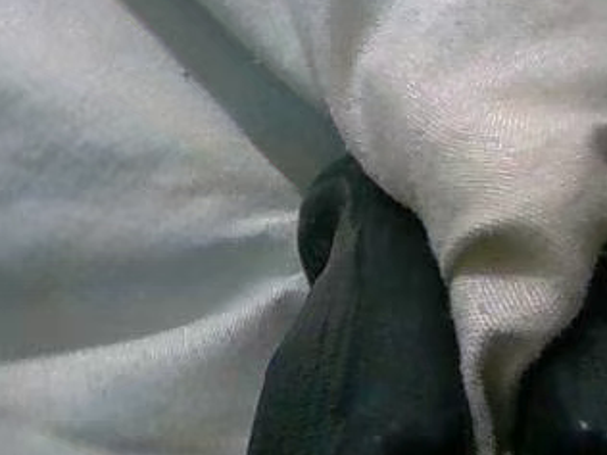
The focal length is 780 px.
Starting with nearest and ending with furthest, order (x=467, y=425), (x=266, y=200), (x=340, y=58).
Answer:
(x=467, y=425) < (x=340, y=58) < (x=266, y=200)

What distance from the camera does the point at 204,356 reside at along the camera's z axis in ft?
0.330

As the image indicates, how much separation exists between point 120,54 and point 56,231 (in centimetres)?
2.5

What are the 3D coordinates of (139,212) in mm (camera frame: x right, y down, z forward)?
(-21, -2, 106)

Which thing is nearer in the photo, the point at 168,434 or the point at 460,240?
the point at 460,240

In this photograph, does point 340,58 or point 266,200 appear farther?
point 266,200

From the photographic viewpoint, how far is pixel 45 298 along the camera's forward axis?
0.371 ft

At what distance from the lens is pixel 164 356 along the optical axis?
0.102m

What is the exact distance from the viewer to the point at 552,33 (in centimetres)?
7.2

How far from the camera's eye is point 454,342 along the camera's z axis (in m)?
0.062

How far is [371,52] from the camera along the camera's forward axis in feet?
0.254

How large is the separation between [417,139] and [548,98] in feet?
0.041

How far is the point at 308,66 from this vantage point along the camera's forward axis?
87 millimetres

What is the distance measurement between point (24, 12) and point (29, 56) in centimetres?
1.4

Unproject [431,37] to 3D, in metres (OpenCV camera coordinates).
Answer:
(0.013, -0.019, 0.075)

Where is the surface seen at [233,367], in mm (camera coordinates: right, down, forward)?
(-8, 17, 100)

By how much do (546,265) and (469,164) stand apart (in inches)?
0.43

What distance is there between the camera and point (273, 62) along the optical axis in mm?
94

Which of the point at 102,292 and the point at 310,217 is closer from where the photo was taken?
the point at 310,217

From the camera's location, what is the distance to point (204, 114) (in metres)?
0.107

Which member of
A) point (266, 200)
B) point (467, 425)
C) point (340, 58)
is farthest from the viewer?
point (266, 200)
